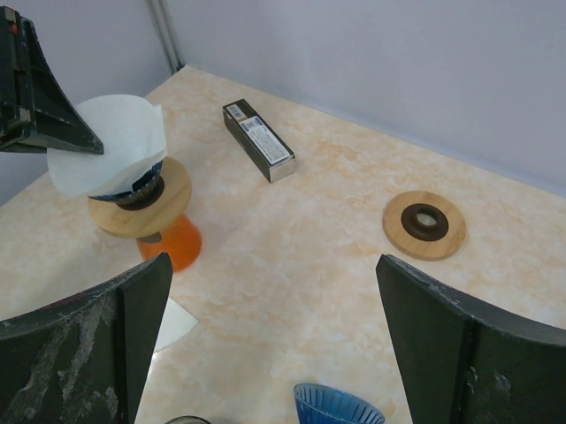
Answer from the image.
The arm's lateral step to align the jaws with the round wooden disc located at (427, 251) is 21.0 cm right.
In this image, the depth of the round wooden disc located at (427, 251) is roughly 49.0 cm.
